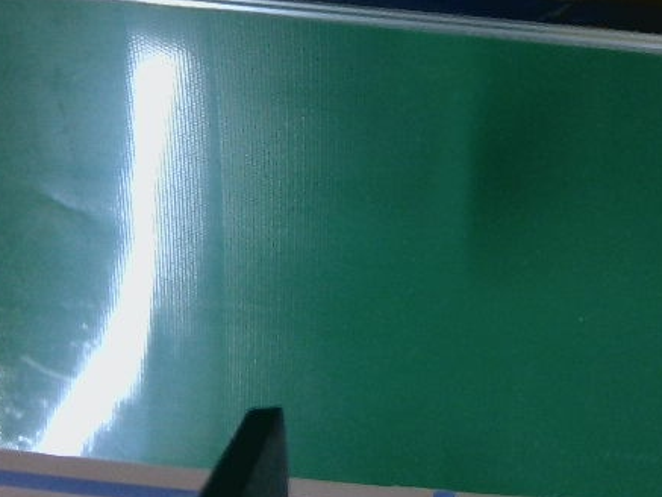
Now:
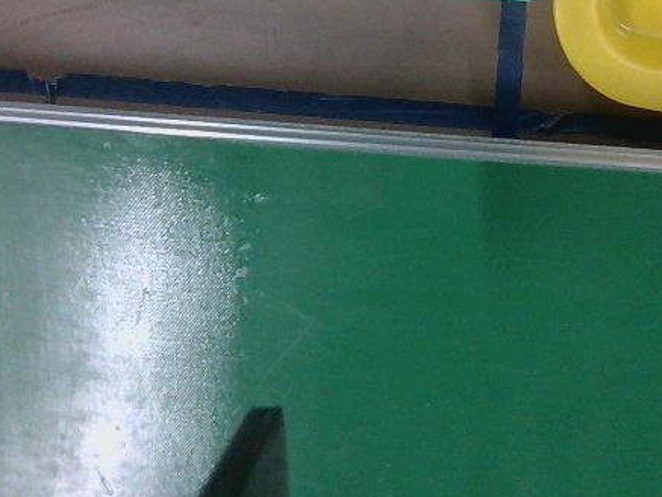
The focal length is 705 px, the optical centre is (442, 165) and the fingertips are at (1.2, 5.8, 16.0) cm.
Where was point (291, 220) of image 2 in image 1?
[269, 110]
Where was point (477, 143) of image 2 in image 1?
[480, 21]
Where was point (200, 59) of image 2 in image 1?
out of view
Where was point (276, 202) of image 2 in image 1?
[252, 88]
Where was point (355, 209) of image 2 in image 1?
[341, 97]
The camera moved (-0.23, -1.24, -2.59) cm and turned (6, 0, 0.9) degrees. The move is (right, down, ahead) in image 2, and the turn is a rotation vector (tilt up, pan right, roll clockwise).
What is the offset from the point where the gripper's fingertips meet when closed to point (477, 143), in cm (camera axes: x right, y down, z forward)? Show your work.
Match in image 1: (480, 21)
Lens distortion: small
Corrected for the turn = (480, 21) rotated by (-6, 0, -0.9) degrees = (478, 96)
Shift in y = 96 − 143 = -47 px
Pixels from centre = 96 − 165 = -69 px
Depth = (focal length × move down − pixels from centre × move ahead) ÷ shift = (705 × (-1.24) − (-69) × (-2.59)) ÷ (-47) = (-874.2 − 178.71) ÷ (-47) = -1052.91 ÷ (-47) = 22.4 cm
Right of the camera = (x − centre x) × depth ÷ focal length = (477 − 442) × 22.4 ÷ 705 = 1.1 cm
Down from the camera = (y − centre y) × depth ÷ focal length = (143 − 165) × 22.4 ÷ 705 = -0.7 cm
From the fingertips = (right, down, depth) − fingertips = (1.1, -0.7, 22.4) − (1.2, 5.8, 16.0) = (-0.1, -6.5, 6.4) cm
Between the fingers? no
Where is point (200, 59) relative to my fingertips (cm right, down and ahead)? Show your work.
Match in image 1: out of view, so can't triangulate
Estimated depth ≈ 27.3 cm
Right of the camera = (x − centre x) × depth ÷ focal length = (200 − 442) × 27.3 ÷ 705 = -9.4 cm
Down from the camera = (y − centre y) × depth ÷ focal length = (59 − 165) × 27.3 ÷ 705 = -4.1 cm
From the fingertips = (right, down, depth) − fingertips = (-9.4, -4.1, 27.3) − (1.2, 5.8, 16.0) = (-10.6, -9.9, 11.3) cm
Between the fingers? no
